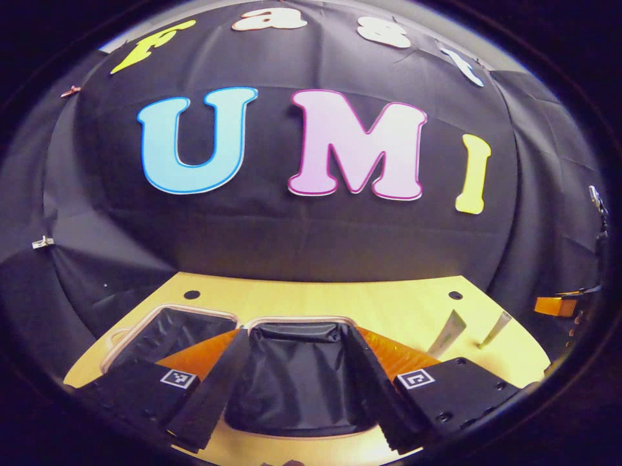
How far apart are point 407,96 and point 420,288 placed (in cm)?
69.1

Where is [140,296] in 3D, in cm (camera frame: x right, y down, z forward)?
(-63.3, 26.7, 54.4)

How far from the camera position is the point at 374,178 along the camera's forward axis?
0.490 m

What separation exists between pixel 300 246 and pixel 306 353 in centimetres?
32.2

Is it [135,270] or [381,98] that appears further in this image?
[135,270]

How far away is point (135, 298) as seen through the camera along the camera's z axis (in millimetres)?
526

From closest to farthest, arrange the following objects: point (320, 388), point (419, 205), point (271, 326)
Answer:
point (320, 388)
point (271, 326)
point (419, 205)

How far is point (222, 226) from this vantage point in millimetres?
527

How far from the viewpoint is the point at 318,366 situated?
0.324 m

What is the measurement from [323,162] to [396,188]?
0.680ft

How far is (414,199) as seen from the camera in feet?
1.716

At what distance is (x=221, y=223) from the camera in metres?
0.522

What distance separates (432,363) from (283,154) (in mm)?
492

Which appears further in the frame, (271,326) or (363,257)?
(363,257)

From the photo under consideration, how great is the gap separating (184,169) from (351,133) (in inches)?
16.65

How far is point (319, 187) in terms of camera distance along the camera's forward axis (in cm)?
49.0

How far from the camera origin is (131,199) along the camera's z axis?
44.7cm

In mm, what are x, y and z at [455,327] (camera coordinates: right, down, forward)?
(269, 192, 274)

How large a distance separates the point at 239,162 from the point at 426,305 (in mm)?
695

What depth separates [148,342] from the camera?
0.274m

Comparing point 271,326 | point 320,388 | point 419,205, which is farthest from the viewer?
point 419,205

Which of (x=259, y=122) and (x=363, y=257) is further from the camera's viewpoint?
(x=363, y=257)

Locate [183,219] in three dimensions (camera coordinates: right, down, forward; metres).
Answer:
(-0.360, -0.045, 0.505)
